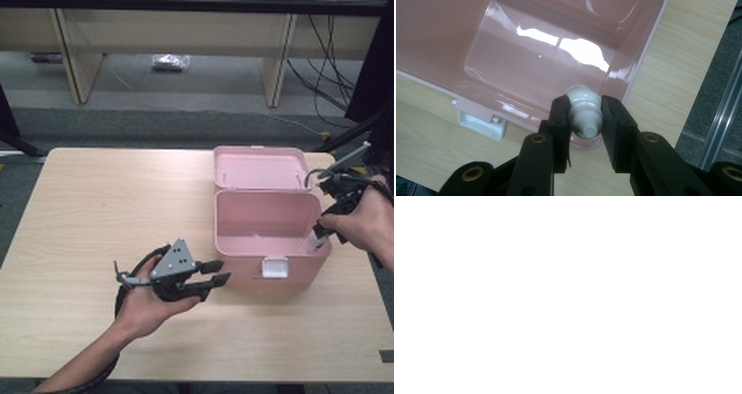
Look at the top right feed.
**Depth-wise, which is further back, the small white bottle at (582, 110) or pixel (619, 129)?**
The small white bottle at (582, 110) is further away.

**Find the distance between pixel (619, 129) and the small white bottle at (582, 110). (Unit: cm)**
I get 2.7 centimetres.

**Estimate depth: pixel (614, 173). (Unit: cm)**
It's about 26.6 centimetres away.

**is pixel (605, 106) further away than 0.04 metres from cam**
yes

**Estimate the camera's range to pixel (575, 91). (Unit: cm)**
12.1 centimetres or so.

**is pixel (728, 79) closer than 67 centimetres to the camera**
no

